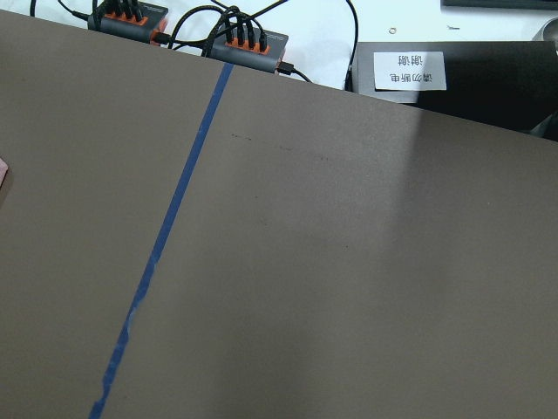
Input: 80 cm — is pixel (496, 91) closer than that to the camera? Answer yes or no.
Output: yes
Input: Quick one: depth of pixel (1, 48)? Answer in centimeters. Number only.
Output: 45.7
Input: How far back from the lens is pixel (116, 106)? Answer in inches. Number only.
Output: 17.0
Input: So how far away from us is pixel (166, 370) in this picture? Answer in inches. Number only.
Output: 14.3
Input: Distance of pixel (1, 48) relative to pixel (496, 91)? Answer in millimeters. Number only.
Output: 567
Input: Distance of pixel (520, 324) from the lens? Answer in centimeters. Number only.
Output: 36.0
